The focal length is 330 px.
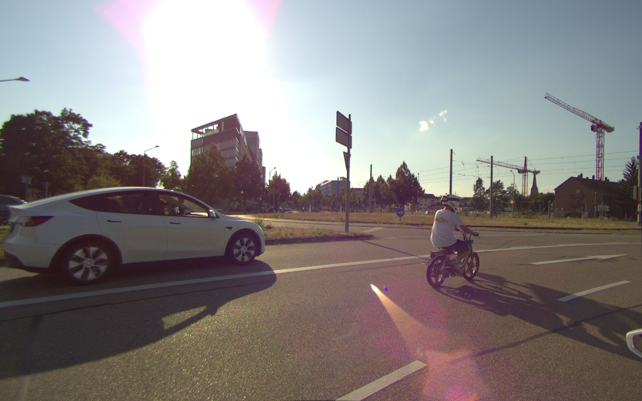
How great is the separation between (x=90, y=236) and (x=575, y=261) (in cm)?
1117

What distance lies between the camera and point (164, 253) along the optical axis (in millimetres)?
6251

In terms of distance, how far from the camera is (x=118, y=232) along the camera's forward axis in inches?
224

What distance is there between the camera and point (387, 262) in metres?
8.11

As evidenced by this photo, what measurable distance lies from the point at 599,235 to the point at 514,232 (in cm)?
365

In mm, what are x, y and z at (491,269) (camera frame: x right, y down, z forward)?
(3922, 1487, 7693)

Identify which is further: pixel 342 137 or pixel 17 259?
pixel 342 137

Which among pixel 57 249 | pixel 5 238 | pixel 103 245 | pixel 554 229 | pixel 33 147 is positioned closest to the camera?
pixel 5 238

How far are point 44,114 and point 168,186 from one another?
23.4m

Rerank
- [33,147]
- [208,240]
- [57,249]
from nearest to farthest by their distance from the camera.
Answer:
[57,249] → [208,240] → [33,147]

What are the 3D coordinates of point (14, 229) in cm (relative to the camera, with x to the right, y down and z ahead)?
(-446, 37, 475)

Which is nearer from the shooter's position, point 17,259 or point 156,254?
point 17,259

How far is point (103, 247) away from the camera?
5535mm

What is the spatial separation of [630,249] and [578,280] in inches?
298

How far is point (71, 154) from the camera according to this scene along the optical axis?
54709 mm

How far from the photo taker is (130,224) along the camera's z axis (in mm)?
5828

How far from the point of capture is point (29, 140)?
169 ft

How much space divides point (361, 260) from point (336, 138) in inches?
257

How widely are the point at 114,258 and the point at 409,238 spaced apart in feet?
34.4

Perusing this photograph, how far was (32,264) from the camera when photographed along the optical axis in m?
4.89

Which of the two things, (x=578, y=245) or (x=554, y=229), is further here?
(x=554, y=229)

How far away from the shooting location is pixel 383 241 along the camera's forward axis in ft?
39.7

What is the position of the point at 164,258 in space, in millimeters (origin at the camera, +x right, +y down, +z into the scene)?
(-3022, 1011, 6265)
